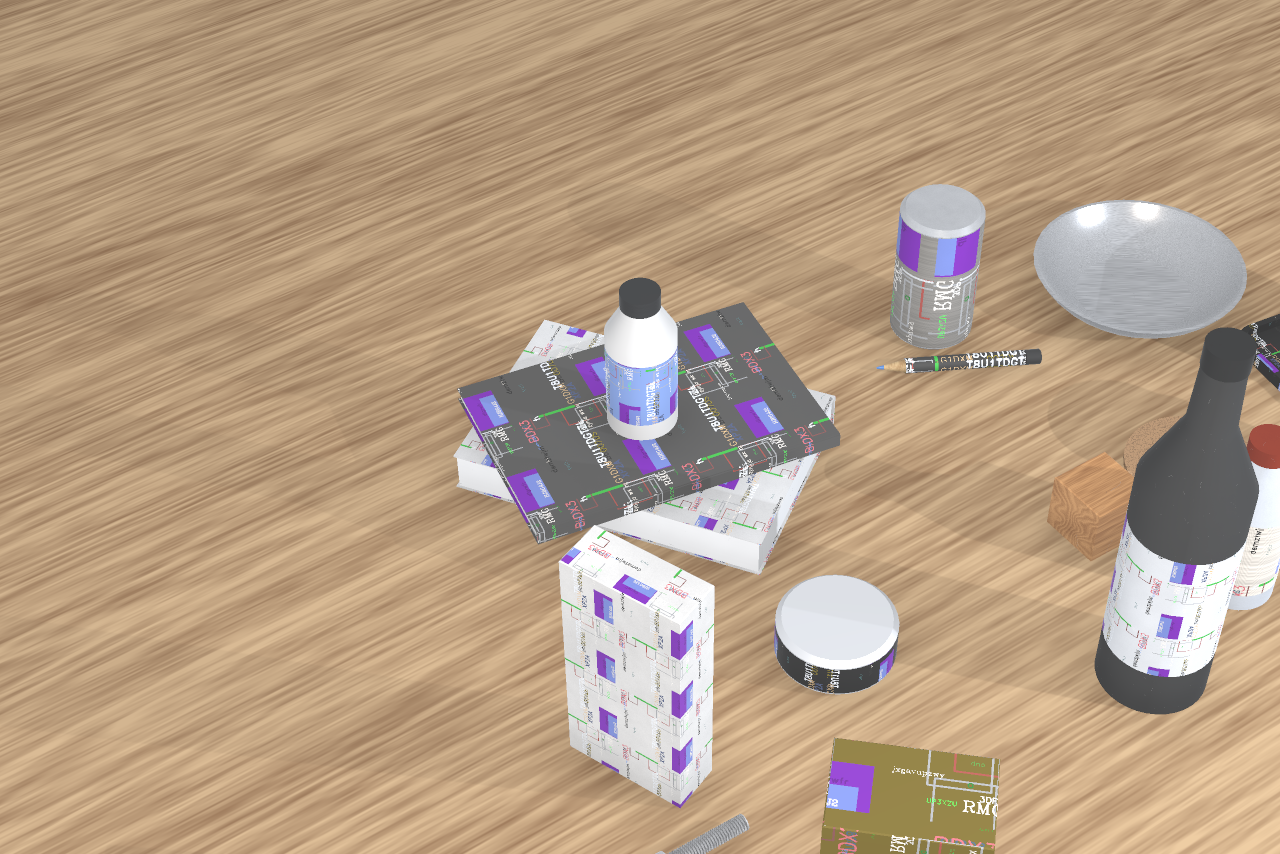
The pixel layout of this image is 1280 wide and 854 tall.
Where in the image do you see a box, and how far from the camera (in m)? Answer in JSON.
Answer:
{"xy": [638, 664], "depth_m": 1.271}

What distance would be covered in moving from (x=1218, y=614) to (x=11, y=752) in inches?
31.63

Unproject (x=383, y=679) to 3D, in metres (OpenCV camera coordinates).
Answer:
(-0.177, 0.174, 1.427)

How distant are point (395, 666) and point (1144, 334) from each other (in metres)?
0.642

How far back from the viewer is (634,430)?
1523 mm

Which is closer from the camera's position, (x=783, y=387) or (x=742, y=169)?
(x=783, y=387)

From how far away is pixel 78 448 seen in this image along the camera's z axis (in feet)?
5.234

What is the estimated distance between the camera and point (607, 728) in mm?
1339

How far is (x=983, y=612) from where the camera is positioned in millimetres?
1462

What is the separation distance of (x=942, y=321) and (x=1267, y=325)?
0.267 m

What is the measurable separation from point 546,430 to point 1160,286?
541 mm

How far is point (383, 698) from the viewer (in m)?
1.415

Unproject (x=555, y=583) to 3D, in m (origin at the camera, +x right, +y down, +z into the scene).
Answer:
(-0.061, 0.113, 1.488)

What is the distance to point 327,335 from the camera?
168.6cm

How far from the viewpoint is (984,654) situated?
1.435 meters

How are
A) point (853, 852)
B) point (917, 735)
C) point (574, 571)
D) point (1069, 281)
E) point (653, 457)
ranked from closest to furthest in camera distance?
point (853, 852) < point (574, 571) < point (917, 735) < point (653, 457) < point (1069, 281)

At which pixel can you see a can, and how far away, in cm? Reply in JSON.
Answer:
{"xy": [836, 634], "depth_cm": 140.4}

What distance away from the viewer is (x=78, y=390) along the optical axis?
1.643 metres

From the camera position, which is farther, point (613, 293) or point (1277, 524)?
point (613, 293)
